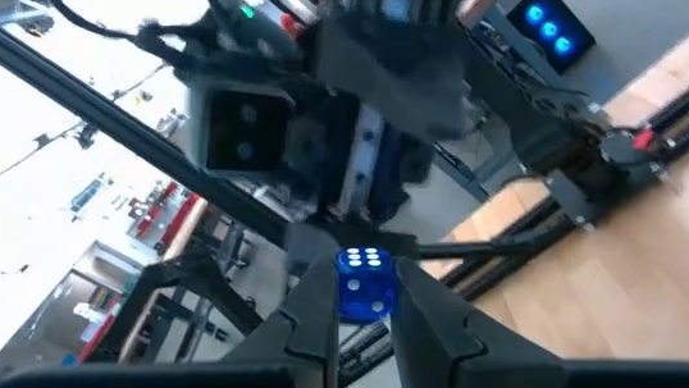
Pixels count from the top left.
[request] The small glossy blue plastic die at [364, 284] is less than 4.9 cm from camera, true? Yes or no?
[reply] No.
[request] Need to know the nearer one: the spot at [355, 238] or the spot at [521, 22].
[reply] The spot at [355, 238].
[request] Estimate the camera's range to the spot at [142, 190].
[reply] 508 cm.
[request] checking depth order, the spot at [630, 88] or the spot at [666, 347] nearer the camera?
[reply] The spot at [666, 347].
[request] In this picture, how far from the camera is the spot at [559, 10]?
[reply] 220 cm.
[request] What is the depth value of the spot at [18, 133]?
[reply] 345 cm.
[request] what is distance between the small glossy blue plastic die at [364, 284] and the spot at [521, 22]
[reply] 250 cm.
